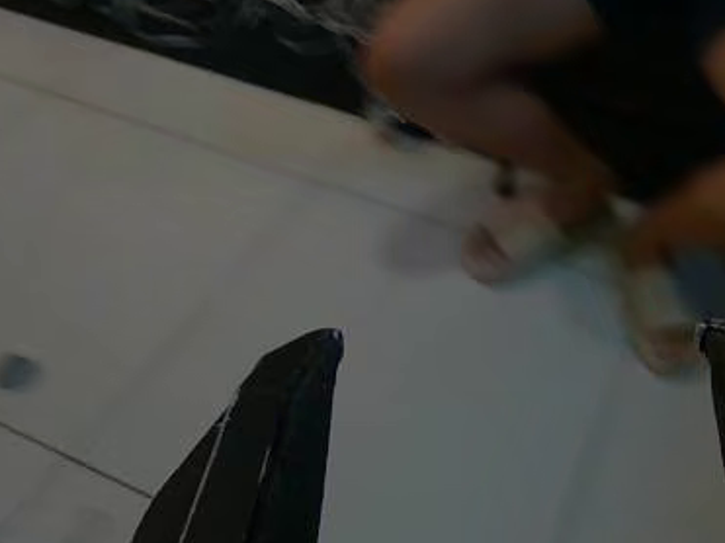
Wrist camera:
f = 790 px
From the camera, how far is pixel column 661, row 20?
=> roughly 906 millimetres
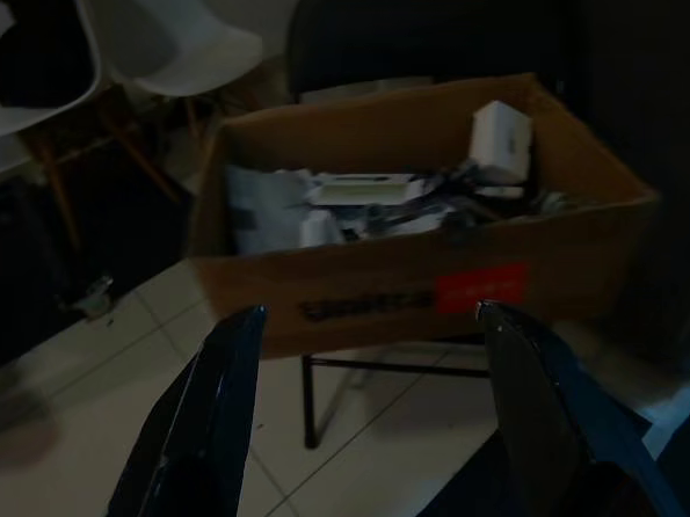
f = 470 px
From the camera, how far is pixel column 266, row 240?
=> roughly 601 millimetres
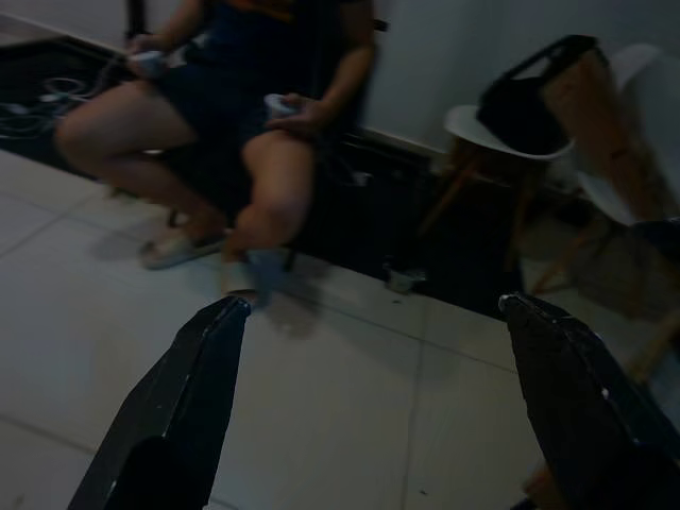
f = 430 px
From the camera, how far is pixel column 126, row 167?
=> roughly 1008 millimetres
